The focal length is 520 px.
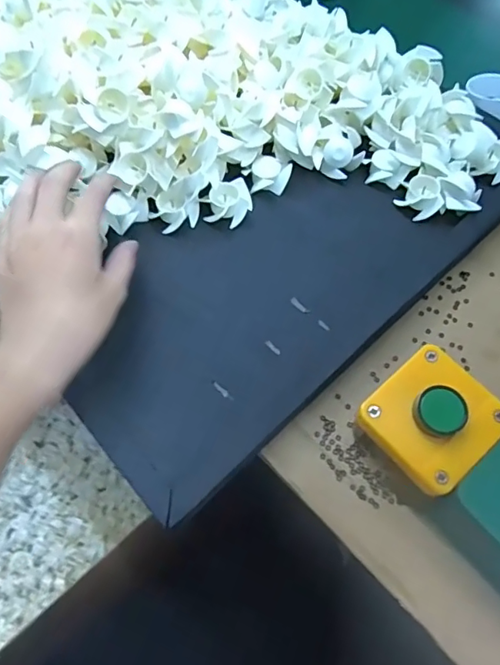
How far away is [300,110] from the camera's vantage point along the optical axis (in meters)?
0.44

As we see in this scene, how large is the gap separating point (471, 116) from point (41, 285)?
1.213 feet

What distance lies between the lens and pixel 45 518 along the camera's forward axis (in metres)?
1.00

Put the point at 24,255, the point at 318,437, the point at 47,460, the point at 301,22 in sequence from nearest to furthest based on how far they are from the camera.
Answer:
the point at 24,255 → the point at 318,437 → the point at 301,22 → the point at 47,460

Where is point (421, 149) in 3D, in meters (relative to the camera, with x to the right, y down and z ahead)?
(0.142, -0.151, 0.420)

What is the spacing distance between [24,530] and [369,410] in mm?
900

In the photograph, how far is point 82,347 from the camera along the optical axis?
1.066ft

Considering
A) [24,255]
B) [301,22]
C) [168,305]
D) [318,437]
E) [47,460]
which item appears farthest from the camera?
[47,460]

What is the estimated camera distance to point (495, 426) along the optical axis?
303mm

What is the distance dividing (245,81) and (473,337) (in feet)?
0.95

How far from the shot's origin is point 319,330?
381 mm

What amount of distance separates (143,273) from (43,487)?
76.5 centimetres

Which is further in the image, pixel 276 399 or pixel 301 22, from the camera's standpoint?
pixel 301 22

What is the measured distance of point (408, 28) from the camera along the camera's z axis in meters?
1.29

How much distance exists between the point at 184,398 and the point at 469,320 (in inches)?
8.84

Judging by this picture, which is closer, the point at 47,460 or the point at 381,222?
the point at 381,222

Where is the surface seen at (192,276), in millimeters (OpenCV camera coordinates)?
(-46, -46, 416)

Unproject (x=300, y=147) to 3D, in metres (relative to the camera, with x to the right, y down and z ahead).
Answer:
(0.043, -0.156, 0.430)

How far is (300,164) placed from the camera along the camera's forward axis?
44.7cm

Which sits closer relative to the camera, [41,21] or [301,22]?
[41,21]

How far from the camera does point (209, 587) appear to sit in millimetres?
573

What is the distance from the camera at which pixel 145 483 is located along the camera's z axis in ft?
1.10

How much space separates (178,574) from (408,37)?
52.98 inches
